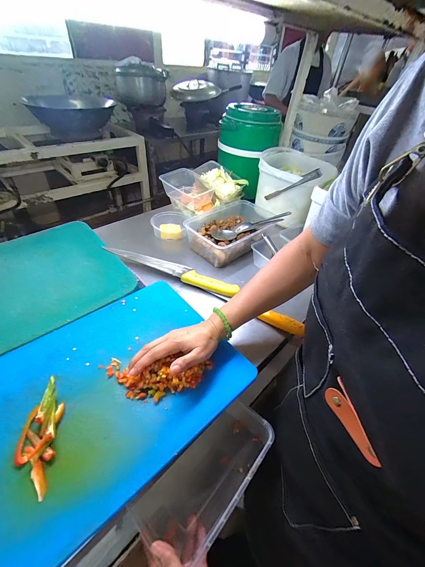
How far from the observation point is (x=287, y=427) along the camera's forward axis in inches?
17.58

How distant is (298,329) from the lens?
0.491 metres

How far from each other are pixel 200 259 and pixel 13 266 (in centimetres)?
43.6

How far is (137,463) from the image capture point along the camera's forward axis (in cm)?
32.0

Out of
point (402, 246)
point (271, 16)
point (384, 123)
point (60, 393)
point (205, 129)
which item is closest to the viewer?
point (402, 246)

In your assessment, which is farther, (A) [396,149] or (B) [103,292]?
(B) [103,292]

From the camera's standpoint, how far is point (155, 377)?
0.382m

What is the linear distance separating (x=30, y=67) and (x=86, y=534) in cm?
194.8

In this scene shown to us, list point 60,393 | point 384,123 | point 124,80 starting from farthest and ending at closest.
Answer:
point 124,80 → point 60,393 → point 384,123

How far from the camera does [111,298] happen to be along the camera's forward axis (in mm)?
511

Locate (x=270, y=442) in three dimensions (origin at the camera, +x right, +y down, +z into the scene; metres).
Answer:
(0.094, 0.258, 0.398)

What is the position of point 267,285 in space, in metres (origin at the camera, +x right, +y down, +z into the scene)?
(0.093, 0.004, 0.417)

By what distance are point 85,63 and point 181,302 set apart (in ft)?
5.716

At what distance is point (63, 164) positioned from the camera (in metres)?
1.566

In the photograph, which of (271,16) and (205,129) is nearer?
(271,16)

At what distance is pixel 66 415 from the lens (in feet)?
1.165

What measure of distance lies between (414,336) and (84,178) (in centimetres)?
196.4

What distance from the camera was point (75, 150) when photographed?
140.3 cm

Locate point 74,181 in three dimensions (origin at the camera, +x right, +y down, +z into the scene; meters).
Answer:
(-0.936, -0.689, 1.665)

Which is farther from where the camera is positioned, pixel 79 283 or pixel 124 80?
pixel 124 80

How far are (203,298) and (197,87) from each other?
220.0cm

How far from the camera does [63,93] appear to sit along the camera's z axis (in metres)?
1.629
